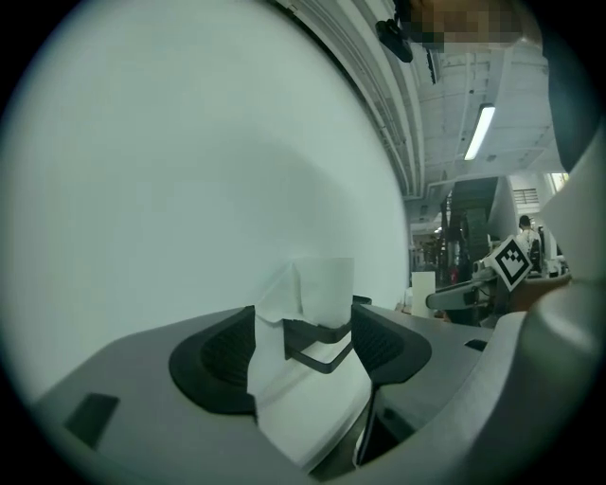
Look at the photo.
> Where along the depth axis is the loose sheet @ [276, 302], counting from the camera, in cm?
20.4 centimeters.
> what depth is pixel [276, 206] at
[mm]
214 millimeters.
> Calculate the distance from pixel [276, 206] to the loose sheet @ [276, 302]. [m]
0.146 meters.
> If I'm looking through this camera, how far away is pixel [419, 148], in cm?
151.3 centimeters.
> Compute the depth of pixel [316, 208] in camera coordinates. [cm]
29.2 centimeters.
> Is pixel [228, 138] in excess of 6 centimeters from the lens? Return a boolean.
True
